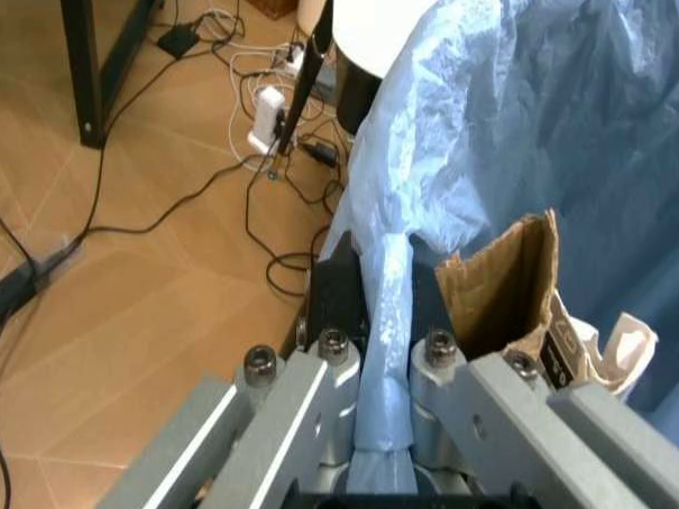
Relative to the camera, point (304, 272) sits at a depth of 1.101 m.
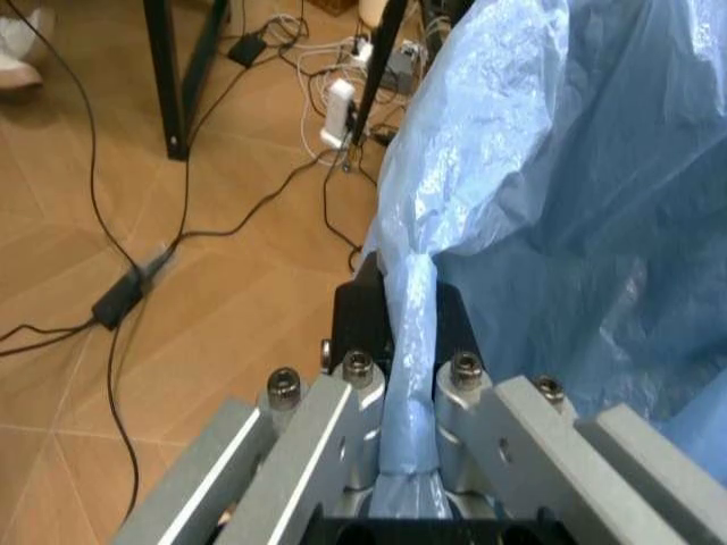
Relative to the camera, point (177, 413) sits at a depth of 0.777 m.
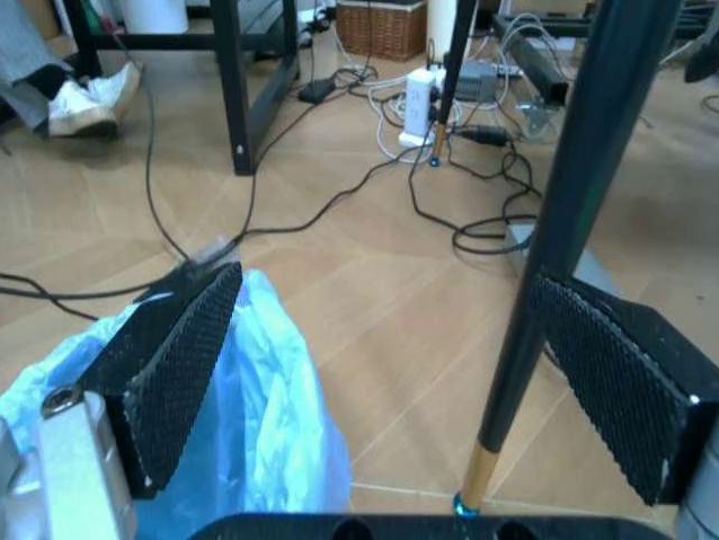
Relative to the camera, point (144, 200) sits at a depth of 0.926 m.
